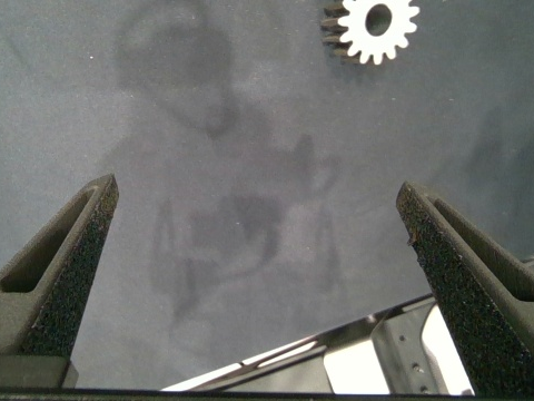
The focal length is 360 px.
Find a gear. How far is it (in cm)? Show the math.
Pixel: (367, 26)
Endpoints: (327, 32), (414, 32)
Span in pixels = 414 - 327 = 87 px
Physical span: about 4.4 cm
Depth = focal length * physical span / span in pixels = 360 * 4.4 / 87 = 18.2 cm
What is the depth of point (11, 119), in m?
0.198
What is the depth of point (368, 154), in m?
0.239
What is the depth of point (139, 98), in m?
0.204
